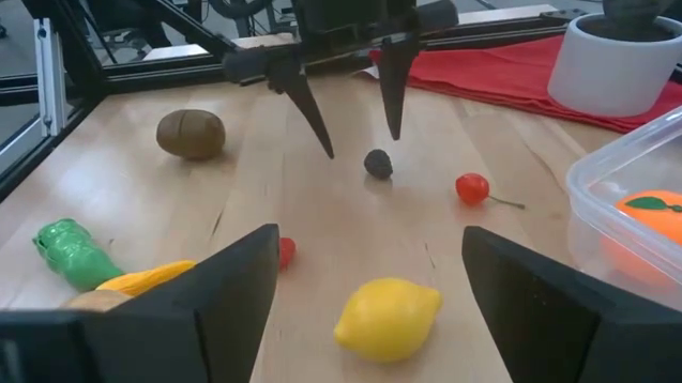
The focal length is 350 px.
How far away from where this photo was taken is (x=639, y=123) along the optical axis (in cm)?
33.2

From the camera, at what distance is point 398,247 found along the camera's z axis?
25.7 centimetres

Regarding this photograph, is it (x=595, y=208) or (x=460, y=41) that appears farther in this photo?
(x=460, y=41)

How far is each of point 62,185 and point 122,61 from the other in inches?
10.60

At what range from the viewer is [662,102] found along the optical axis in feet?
1.150

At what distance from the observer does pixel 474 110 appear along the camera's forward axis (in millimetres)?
387

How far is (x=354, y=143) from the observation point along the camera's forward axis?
14.20 inches

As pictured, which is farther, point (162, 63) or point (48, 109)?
point (162, 63)

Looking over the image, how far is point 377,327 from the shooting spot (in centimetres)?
17.8

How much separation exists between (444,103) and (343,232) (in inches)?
8.82

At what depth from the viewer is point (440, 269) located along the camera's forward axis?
0.239 metres

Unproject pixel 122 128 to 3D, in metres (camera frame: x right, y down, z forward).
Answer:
(-0.273, -0.078, 0.432)

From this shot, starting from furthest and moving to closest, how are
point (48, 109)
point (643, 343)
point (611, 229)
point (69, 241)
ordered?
point (48, 109) > point (69, 241) > point (611, 229) > point (643, 343)

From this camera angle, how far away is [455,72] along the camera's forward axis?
1.436 ft

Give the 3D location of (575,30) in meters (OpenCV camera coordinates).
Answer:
(0.230, -0.158, 0.336)

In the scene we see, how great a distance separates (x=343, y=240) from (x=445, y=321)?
0.305 ft

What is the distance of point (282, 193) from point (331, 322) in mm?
134

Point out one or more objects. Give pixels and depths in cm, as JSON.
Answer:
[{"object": "green vegetable", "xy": [72, 253], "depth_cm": 24.7}, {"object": "brown kiwi-like fruit", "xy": [191, 134], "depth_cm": 33.8}, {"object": "yellow toy lemon", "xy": [387, 316], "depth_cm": 17.8}]
